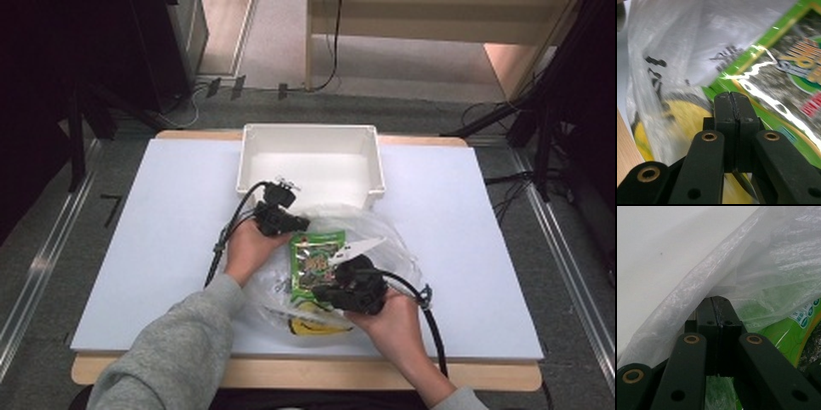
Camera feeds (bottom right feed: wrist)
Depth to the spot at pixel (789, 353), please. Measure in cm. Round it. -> ~10 centimetres
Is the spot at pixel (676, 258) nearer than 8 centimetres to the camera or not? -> no
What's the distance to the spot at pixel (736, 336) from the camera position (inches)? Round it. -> ~3 inches
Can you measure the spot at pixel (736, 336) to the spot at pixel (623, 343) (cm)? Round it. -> ~6 centimetres
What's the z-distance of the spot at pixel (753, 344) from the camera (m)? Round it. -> ~0.07 metres
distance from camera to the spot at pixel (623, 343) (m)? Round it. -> ~0.09 metres
